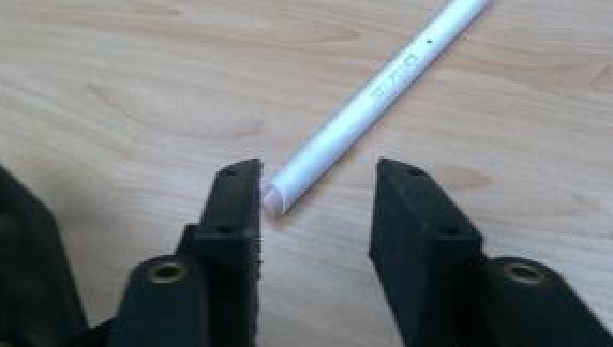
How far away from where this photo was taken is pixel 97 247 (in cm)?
18.2

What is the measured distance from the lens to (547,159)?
0.591 feet

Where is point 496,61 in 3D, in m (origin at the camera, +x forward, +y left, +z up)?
(0.206, -0.081, 0.048)

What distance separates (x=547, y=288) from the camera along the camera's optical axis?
72 mm

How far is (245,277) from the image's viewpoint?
0.079m

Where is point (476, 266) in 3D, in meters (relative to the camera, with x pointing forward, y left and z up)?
(0.079, -0.028, -0.016)

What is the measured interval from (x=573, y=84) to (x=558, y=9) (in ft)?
0.141

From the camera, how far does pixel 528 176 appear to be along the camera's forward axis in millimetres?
177

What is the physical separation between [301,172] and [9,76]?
177mm

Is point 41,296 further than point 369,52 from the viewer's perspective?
No

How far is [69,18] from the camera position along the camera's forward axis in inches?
10.13

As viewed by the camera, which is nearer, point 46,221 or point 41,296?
point 41,296

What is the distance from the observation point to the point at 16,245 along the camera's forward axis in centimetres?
13.1

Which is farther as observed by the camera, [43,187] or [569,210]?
[43,187]

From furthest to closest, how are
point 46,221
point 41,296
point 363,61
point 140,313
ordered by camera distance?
1. point 363,61
2. point 46,221
3. point 41,296
4. point 140,313

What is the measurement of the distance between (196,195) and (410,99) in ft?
0.322

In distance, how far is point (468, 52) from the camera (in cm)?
21.0

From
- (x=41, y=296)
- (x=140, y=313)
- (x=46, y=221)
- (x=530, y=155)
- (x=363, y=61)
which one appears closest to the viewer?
(x=140, y=313)

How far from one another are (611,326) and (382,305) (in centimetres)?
6.9

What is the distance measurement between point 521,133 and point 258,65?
11.7 cm

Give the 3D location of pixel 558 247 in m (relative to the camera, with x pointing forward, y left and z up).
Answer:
(0.163, -0.084, -0.025)

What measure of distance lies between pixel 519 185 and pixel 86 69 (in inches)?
8.21

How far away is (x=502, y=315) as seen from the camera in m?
0.067
